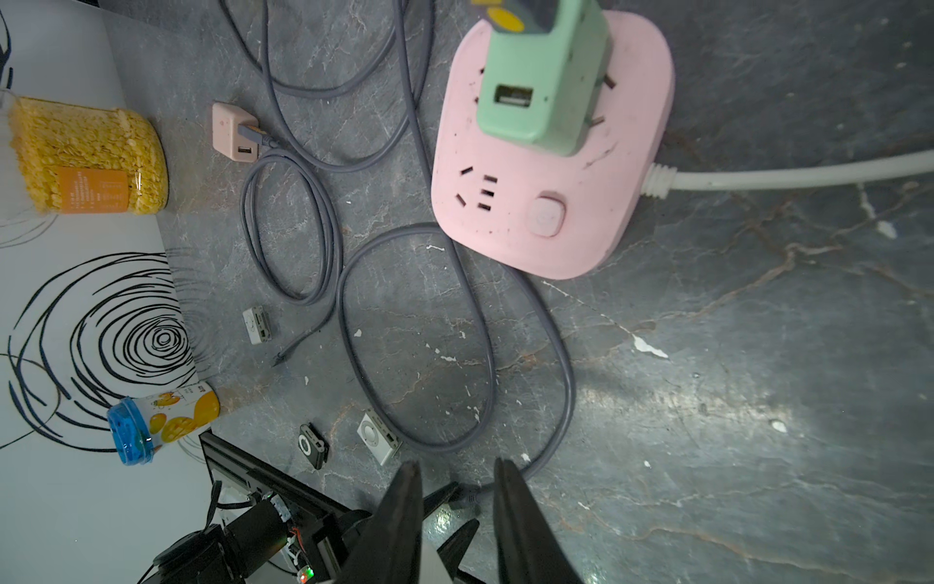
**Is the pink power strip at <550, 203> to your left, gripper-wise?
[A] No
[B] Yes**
A

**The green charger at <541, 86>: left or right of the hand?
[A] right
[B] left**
A

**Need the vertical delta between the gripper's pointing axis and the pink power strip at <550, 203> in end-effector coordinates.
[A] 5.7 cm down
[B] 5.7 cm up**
B

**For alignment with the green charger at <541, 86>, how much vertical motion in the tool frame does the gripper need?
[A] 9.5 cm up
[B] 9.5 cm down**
A

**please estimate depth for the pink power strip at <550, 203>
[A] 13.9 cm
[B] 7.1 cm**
A

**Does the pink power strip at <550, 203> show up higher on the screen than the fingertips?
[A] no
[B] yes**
B

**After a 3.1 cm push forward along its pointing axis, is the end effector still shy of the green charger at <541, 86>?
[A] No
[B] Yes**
B

